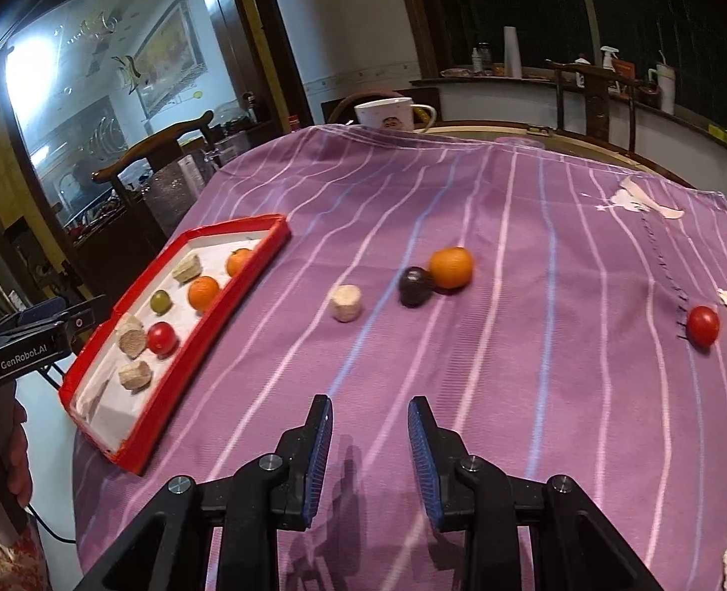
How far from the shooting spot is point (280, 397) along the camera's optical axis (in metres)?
0.19

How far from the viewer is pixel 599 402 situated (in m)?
0.13

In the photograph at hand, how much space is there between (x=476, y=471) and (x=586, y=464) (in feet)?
0.33

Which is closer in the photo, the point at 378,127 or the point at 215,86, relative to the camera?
the point at 378,127

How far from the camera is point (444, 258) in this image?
0.21 meters

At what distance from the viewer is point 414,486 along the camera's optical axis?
128 millimetres

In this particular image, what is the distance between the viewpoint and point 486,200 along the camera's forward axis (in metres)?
0.29

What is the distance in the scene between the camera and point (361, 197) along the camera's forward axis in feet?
1.25

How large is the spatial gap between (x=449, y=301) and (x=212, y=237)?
1.107 ft

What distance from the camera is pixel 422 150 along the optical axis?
485 mm

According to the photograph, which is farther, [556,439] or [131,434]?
[131,434]

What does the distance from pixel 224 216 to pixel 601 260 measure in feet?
1.60

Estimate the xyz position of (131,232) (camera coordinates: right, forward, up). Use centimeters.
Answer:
(-94.1, 96.9, 28.2)

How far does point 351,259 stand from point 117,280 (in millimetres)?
1244

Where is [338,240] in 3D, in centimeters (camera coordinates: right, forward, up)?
(-2.4, 30.1, 5.5)

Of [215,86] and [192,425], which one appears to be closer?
[192,425]

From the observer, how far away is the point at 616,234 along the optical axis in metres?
0.22

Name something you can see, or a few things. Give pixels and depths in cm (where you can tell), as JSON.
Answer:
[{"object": "red tomato", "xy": [703, 325]}, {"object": "dark plum", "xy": [415, 286], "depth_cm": 21.4}, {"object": "beige chunk", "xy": [346, 302], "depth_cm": 21.8}]
